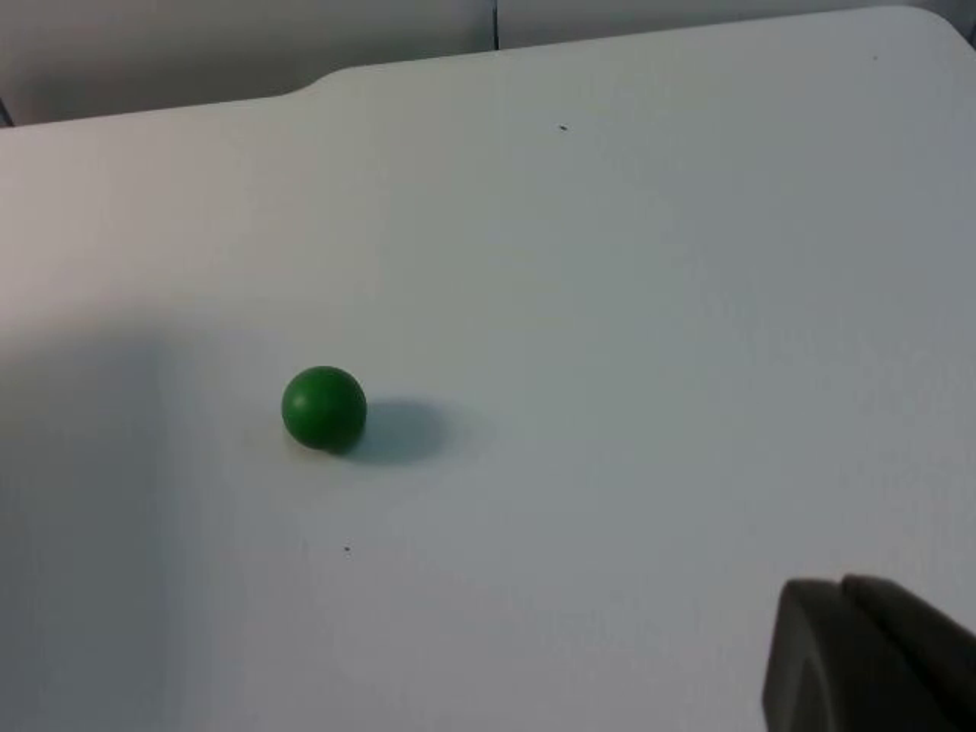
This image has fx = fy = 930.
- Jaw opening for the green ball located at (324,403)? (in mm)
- 41 mm.
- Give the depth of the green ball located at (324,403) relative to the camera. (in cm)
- 45.3 cm.
